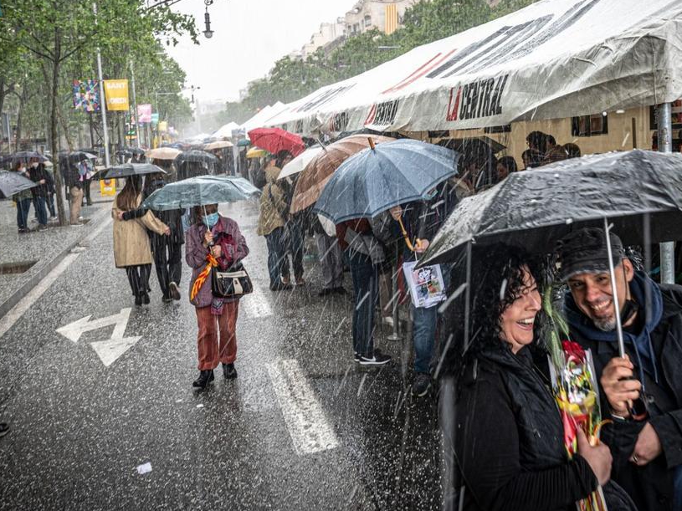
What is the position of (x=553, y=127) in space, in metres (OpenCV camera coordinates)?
(3.64, -2.19, 11.83)

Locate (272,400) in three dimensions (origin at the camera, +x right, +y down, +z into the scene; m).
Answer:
(-0.59, 1.24, 6.06)

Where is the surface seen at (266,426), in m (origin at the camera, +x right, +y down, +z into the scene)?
(-0.58, 1.33, 5.50)

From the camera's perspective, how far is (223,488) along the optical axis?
179 inches

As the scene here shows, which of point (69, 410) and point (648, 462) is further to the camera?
point (69, 410)

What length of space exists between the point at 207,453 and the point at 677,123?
272 inches

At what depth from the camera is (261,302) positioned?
388 inches

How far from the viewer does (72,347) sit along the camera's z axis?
26.8ft

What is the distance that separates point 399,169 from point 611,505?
11.9 ft

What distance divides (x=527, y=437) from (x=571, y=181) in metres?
0.81

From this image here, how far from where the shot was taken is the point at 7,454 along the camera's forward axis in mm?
5264

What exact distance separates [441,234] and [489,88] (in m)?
4.20

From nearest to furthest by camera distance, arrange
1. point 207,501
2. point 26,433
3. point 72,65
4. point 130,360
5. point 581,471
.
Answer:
point 581,471 → point 207,501 → point 26,433 → point 130,360 → point 72,65

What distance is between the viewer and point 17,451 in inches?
209

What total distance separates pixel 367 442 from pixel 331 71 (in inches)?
2551

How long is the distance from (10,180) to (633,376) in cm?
611

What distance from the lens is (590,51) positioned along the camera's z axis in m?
4.83

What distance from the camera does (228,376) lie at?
668 cm

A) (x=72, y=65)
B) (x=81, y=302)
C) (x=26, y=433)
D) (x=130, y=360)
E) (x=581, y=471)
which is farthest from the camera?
(x=72, y=65)

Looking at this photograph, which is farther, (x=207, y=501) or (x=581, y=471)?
(x=207, y=501)

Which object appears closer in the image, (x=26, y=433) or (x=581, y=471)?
(x=581, y=471)

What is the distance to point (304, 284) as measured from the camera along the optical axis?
10693 mm

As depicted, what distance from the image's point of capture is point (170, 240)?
999cm
